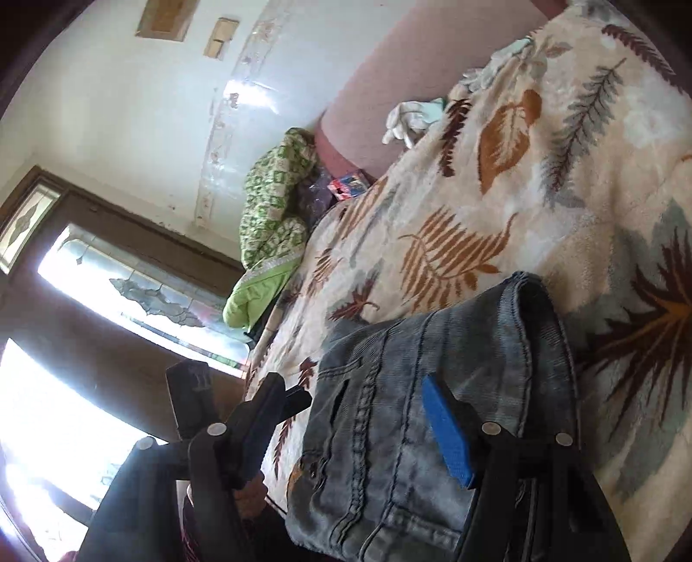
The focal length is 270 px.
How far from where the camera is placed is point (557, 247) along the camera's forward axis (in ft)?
0.397

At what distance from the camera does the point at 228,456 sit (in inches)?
2.57

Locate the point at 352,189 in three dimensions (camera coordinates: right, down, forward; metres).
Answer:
(0.003, -0.301, 0.643)

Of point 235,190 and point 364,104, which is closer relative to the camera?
point 364,104

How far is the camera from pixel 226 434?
7.1 centimetres

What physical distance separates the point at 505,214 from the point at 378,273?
0.203m

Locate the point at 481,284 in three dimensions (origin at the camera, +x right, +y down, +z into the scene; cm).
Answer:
(10.5, -1.7, 19.7)

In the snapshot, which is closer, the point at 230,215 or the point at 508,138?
the point at 508,138

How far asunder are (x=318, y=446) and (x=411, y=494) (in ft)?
0.355

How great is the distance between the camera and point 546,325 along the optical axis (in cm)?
11.2

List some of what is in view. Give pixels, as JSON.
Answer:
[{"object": "window", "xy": [130, 294]}]

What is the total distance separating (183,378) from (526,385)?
0.920 feet

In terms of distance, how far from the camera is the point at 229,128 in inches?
31.20

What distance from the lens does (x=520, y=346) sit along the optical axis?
11.4 centimetres

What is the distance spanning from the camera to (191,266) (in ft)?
3.963

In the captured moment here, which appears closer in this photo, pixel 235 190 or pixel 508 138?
pixel 508 138

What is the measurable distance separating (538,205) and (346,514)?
0.839 ft

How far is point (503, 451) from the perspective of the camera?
61 mm
